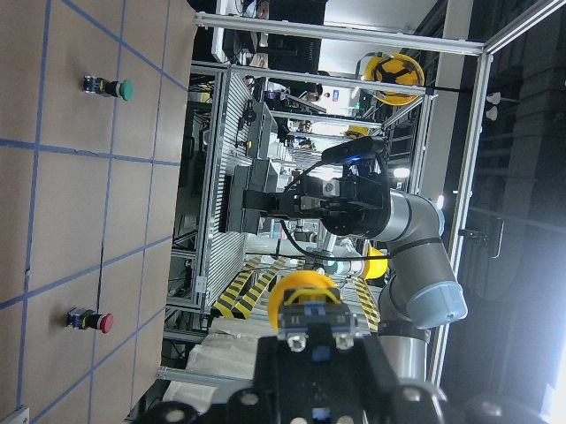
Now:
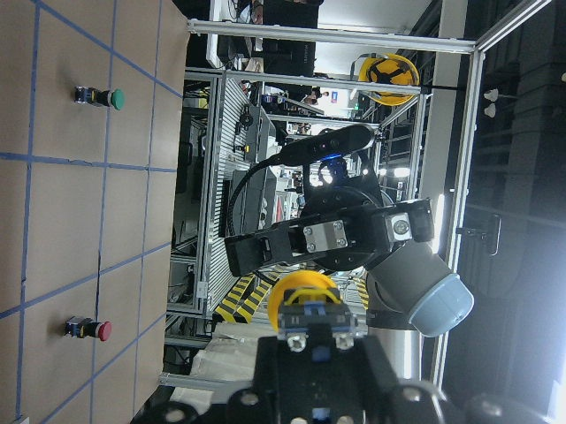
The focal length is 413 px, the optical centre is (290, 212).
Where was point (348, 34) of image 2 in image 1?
[356, 31]
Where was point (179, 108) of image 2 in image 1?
[185, 101]
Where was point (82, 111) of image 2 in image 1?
[90, 101]
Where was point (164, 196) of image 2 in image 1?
[167, 189]
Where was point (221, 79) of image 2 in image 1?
[226, 73]
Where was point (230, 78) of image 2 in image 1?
[234, 72]
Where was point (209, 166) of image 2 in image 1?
[211, 161]
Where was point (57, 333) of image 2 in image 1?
[58, 324]
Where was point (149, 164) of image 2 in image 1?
[154, 157]
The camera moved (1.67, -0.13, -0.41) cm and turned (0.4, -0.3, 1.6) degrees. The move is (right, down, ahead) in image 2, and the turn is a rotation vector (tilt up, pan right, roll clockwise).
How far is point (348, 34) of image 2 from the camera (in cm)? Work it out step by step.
Same point in image 1: (356, 31)
Lens distortion: small
Corrected for the turn = (356, 31) rotated by (-0.4, 0.3, -1.6) degrees = (353, 32)
Shift in x = 353 - 348 = 5 px, too small to triangulate
Estimated depth ≈ 143.1 cm
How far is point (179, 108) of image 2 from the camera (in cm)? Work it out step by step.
Same point in image 1: (185, 101)
Lens distortion: small
Corrected for the turn = (185, 101) rotated by (-0.4, 0.3, -1.6) degrees = (184, 107)
Shift in x = 184 - 179 = 5 px, too small to triangulate
Estimated depth ≈ 131.8 cm
